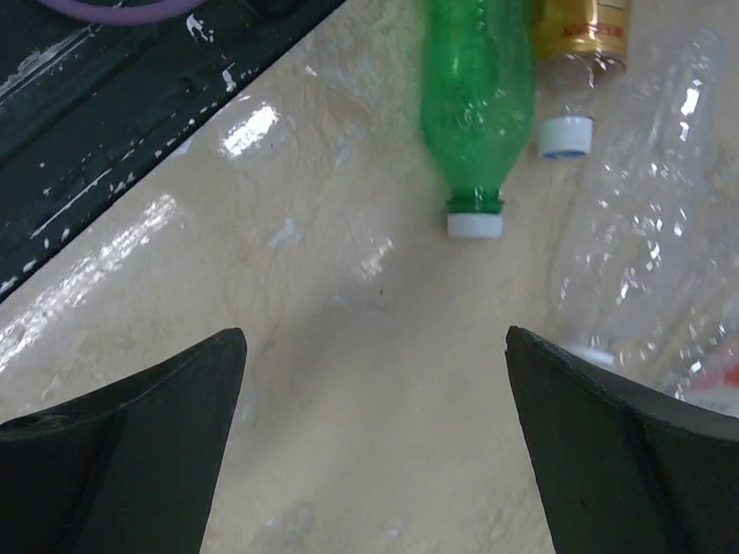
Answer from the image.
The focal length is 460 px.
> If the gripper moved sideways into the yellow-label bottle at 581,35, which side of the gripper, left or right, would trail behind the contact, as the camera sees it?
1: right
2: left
2
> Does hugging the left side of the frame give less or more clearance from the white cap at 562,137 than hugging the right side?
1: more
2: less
1
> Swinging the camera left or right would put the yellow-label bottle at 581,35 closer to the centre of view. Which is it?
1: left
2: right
2
